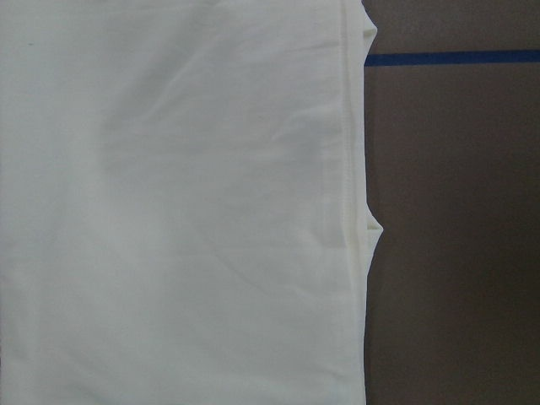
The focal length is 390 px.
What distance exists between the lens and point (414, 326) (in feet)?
1.038

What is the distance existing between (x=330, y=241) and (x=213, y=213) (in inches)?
3.96

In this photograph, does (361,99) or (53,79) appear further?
(53,79)

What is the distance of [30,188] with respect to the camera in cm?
34.2

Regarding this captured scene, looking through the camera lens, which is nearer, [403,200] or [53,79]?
[403,200]

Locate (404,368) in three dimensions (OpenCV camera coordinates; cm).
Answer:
(10.8, 13.6, 31.6)

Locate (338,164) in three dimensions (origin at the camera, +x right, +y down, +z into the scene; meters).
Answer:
(0.056, -0.031, 0.321)

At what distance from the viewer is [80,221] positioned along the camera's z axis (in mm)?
340

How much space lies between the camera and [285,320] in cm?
32.1

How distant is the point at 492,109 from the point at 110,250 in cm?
33.9

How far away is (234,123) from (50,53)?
0.179 m

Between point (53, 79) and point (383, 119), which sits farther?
point (53, 79)

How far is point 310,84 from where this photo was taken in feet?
1.060

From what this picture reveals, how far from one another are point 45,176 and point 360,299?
0.290 metres

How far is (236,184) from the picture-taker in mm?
328

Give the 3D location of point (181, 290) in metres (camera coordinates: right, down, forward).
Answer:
(-0.075, 0.076, 0.330)

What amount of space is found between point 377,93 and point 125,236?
0.246 metres

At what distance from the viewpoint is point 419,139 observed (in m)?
0.320

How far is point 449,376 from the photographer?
313 mm

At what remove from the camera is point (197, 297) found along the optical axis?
1.080ft

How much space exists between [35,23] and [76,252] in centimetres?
20.9
